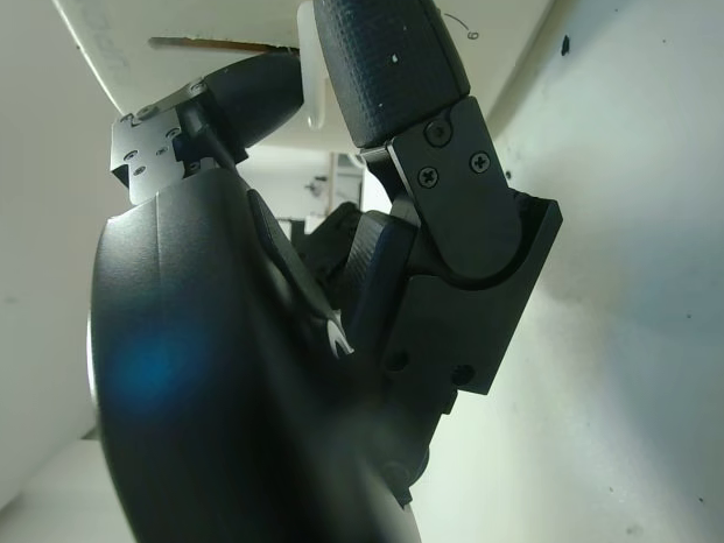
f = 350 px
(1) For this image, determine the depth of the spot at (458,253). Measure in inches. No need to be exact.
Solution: 3 inches
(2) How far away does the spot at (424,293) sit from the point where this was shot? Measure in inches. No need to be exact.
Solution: 3 inches
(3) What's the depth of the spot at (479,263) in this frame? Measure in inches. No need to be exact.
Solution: 3 inches
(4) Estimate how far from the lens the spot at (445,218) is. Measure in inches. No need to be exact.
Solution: 3 inches
